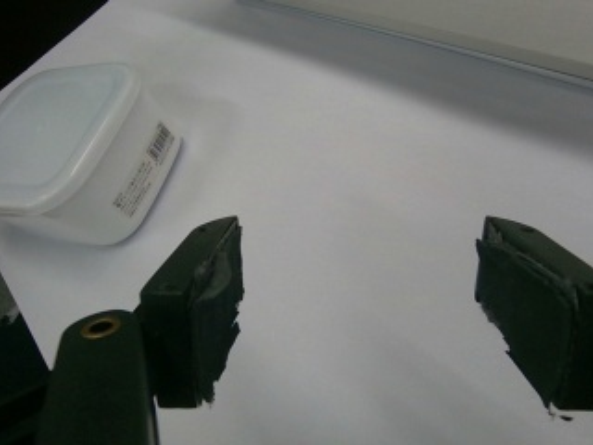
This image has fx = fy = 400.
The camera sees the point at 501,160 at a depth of 203 mm.
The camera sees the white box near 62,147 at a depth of 244 mm.
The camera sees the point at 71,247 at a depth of 298 mm.
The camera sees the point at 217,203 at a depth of 266 mm.
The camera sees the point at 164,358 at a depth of 72 mm.
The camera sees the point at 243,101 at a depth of 308 mm.
